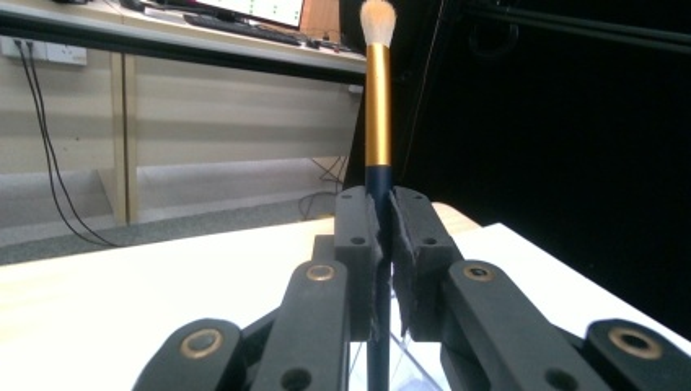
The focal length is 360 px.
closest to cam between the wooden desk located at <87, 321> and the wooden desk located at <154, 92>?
the wooden desk located at <87, 321>
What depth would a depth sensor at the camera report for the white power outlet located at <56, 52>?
about 94.1 cm
